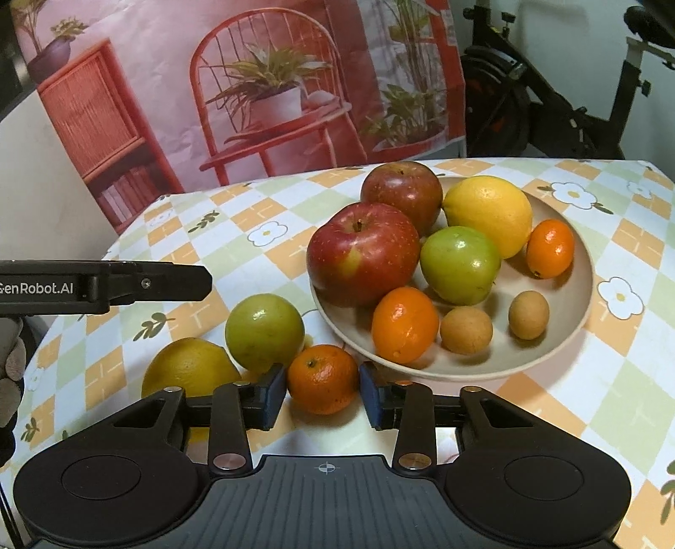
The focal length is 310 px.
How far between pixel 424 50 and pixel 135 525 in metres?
1.159

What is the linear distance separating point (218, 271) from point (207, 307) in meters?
0.047

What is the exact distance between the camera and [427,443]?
6.4cm

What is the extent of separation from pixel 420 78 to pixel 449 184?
2.830ft

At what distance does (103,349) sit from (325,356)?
0.816ft

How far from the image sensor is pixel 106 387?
21.9 centimetres

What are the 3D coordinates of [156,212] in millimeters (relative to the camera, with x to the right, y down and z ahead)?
(-283, -141, 472)

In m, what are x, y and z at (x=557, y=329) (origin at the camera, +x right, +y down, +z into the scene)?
(0.130, 0.019, 0.138)

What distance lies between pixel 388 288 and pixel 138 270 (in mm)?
127

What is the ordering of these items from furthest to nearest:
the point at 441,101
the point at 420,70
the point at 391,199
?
the point at 441,101
the point at 420,70
the point at 391,199

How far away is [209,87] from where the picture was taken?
593mm

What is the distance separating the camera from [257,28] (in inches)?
21.58

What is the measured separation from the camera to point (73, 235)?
82.8cm

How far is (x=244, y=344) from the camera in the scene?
0.167 meters

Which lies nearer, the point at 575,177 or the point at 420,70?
the point at 575,177

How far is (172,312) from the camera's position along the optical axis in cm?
26.2

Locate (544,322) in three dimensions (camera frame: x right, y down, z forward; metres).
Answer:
(0.119, 0.015, 0.138)

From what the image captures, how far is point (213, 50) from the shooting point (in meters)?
0.537

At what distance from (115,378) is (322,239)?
21.2 cm

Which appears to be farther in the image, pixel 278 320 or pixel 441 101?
pixel 441 101

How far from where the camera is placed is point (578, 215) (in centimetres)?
21.0

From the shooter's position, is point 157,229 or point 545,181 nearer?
point 545,181

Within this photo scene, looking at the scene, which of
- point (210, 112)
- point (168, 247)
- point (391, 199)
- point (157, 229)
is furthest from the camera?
point (210, 112)
